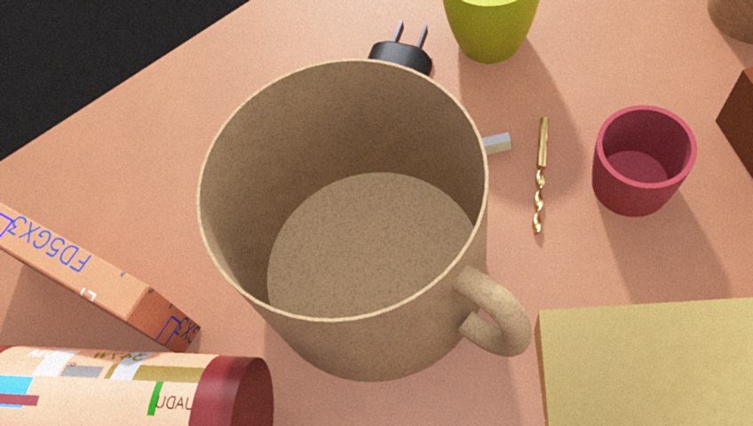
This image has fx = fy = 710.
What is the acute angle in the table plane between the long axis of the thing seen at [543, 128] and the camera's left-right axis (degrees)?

About 81°.

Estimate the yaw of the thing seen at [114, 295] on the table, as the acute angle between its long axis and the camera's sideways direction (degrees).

About 29°.

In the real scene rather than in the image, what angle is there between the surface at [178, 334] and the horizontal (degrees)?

About 90°.

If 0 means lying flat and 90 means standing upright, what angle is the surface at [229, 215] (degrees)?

About 90°.

